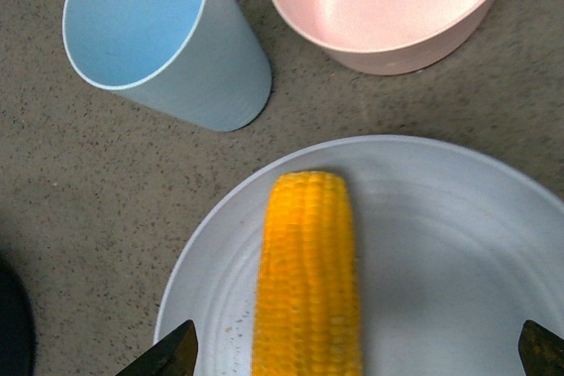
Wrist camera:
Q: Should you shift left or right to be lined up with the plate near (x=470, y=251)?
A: right
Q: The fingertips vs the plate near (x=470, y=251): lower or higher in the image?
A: lower
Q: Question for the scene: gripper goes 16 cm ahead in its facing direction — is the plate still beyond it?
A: nope
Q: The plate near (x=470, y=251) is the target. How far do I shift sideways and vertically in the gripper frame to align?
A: right by 6.2 cm, down by 2.5 cm
